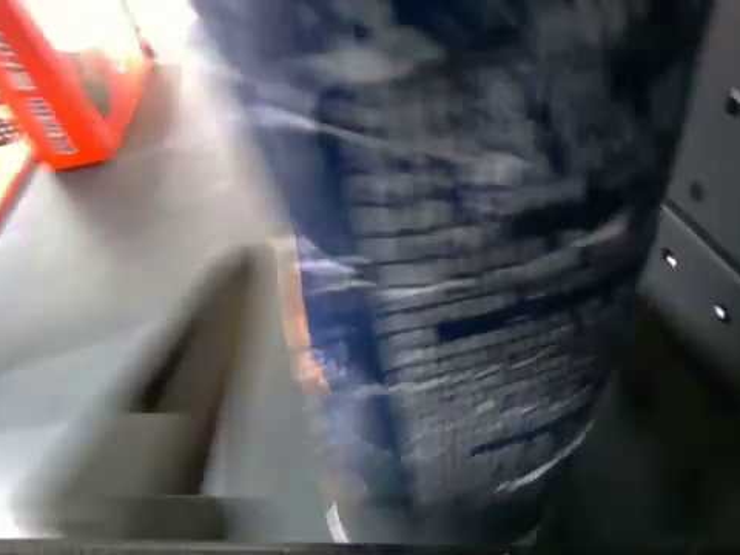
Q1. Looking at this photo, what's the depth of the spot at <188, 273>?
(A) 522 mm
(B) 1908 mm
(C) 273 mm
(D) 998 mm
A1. (C)

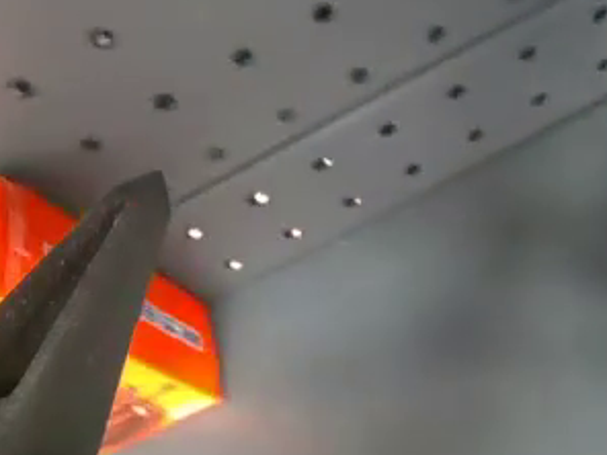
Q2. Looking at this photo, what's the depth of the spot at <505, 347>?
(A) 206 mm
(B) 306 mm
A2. (A)

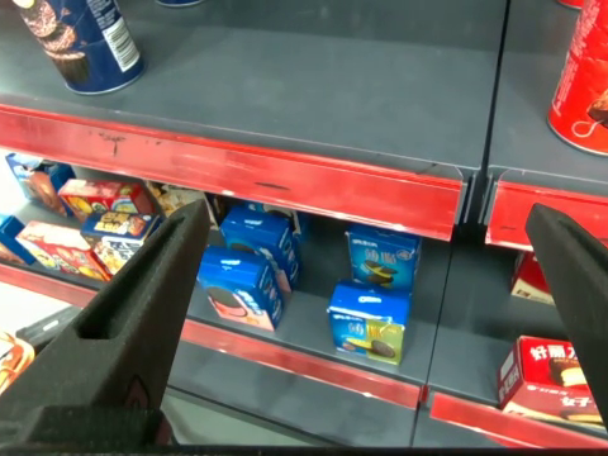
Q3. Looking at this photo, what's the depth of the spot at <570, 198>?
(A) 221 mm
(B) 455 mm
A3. (A)

